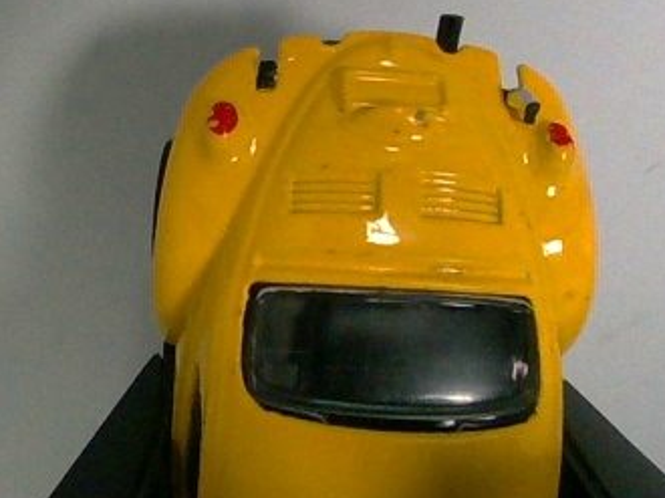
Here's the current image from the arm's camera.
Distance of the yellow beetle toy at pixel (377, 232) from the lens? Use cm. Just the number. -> 7.5
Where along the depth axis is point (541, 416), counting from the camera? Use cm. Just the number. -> 7.6
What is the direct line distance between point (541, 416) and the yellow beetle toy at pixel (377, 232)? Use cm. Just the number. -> 2.2
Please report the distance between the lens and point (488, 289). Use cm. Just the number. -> 7.6
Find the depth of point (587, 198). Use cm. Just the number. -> 8.4
